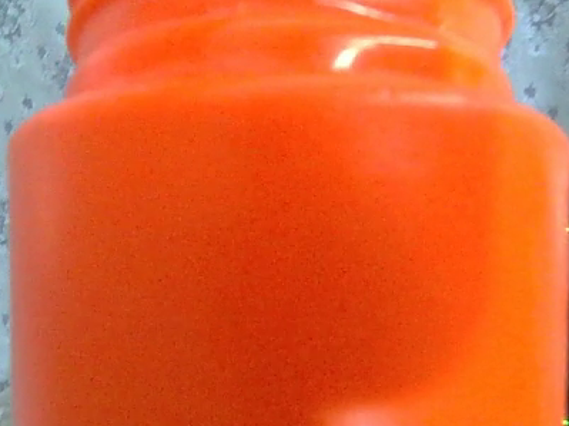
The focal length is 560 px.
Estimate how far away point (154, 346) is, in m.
0.05
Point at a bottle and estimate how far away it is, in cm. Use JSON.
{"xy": [283, 314], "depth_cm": 4.4}
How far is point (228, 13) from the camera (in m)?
0.05
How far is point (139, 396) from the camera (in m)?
0.05
